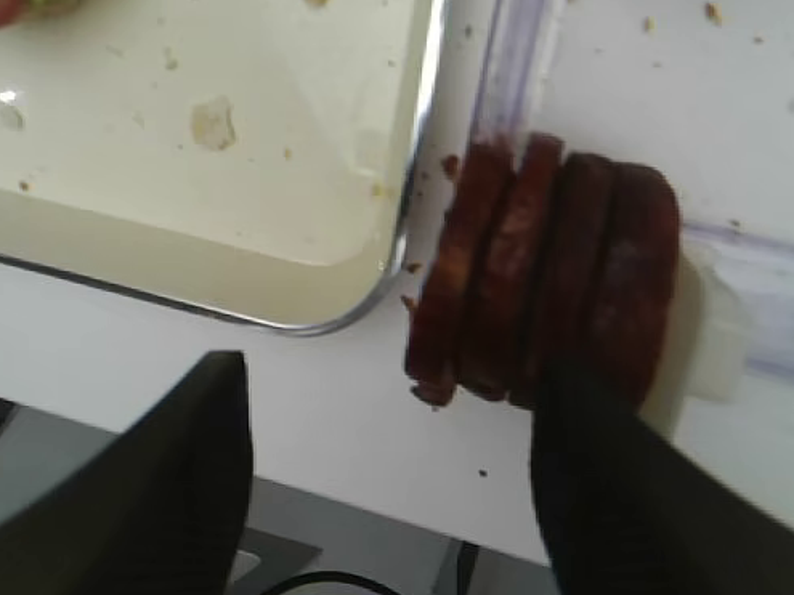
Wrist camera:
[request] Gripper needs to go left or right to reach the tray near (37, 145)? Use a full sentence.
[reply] Compared with the jaws, the tray near (37, 145) is off to the left.
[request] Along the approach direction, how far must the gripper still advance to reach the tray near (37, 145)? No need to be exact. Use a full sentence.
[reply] Along where the gripper points, the separation between its tips and the tray near (37, 145) is 11 cm.
